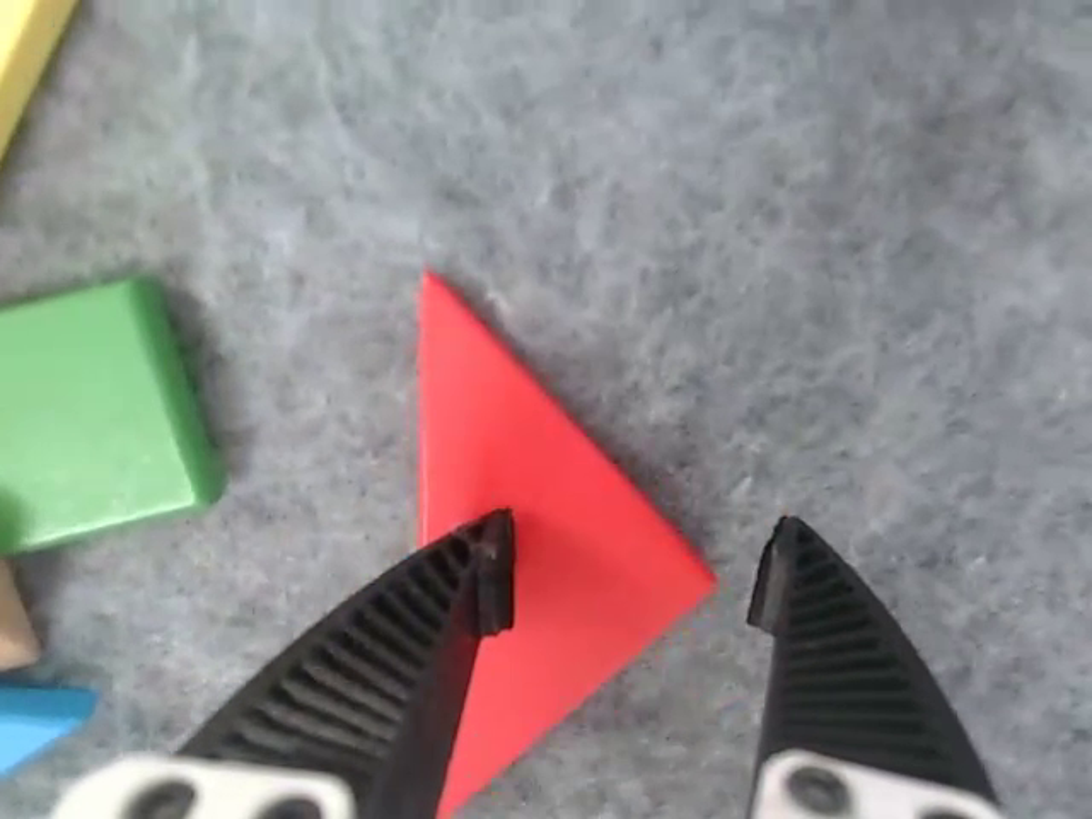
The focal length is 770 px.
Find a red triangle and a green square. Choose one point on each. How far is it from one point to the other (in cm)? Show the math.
Red triangle: at (528, 497), depth ~ 12.3 cm
Green square: at (94, 418), depth ~ 11.1 cm
Difference across the image ~ 6.3 cm
Depth difference = 12.3 - 11.1 = 1.2 cm
Total distance = sqrt(difference across the image**2 + depth difference**2) = sqrt(6.3**2 + 1.2**2) = 6.4 cm
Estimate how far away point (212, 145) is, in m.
0.109
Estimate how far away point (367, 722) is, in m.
0.083
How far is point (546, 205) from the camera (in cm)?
11.3
